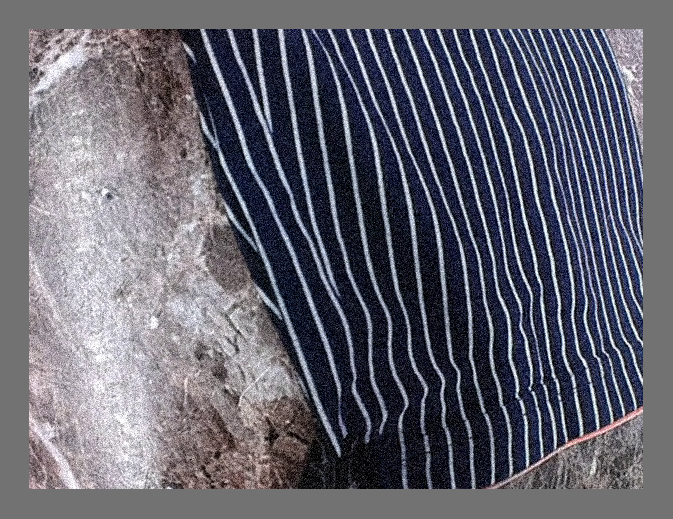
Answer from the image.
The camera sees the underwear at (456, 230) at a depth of 105mm.
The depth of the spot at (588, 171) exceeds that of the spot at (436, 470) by 24mm.
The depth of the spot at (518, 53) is 118mm.
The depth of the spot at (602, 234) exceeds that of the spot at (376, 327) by 24mm.
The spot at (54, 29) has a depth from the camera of 83mm.
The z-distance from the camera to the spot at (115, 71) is 88mm.
